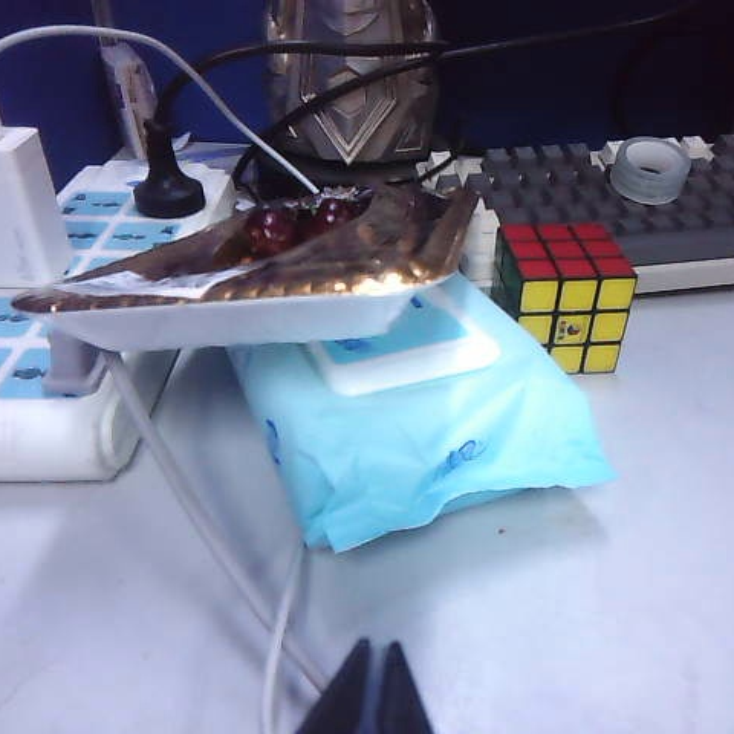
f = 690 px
Prompt: Suppose the power strip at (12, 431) were carried across to the other side of the gripper. Would the gripper then be to the left of it, as the camera sees it?
Response: yes

Prompt: Were the light-blue tissue pack swapped with the power strip, would the light-blue tissue pack move toward the left side of the frame?
Response: yes

